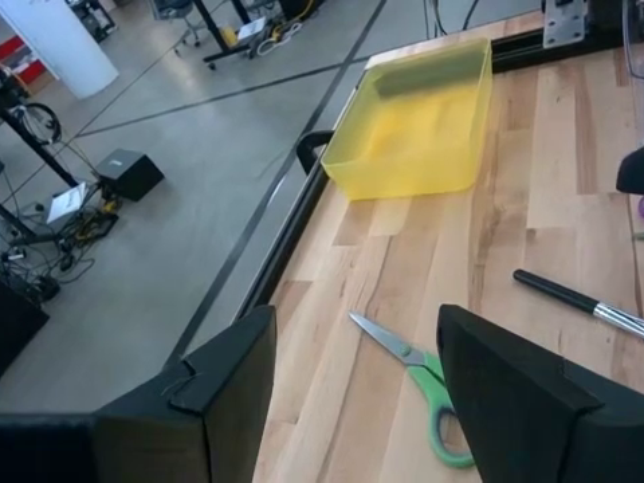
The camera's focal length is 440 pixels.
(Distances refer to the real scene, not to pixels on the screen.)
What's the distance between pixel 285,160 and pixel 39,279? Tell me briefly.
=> Pixel 285,160 and pixel 39,279 are 169.4 cm apart.
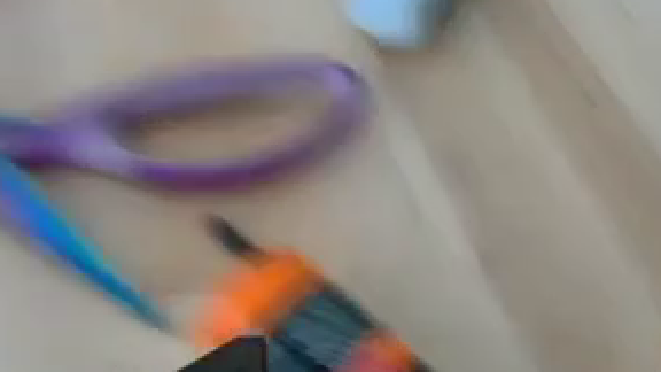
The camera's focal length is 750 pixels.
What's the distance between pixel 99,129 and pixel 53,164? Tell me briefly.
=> Pixel 99,129 and pixel 53,164 are 1.6 cm apart.
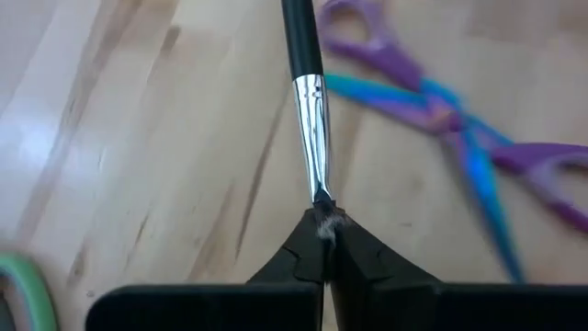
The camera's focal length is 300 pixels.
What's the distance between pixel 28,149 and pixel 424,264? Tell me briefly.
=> Pixel 28,149 and pixel 424,264 are 23.3 cm apart.
